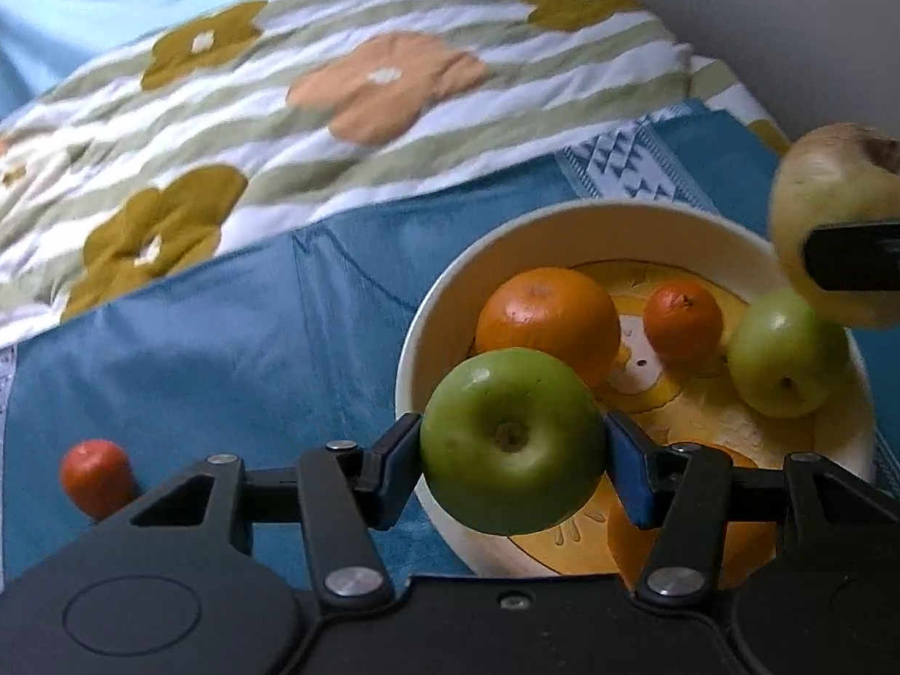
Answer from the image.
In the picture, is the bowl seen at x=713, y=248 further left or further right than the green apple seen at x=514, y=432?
right
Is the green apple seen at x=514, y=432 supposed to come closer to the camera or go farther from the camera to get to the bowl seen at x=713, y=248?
farther
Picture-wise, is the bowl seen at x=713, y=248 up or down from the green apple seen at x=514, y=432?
up
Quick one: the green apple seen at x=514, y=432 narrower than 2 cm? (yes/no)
no
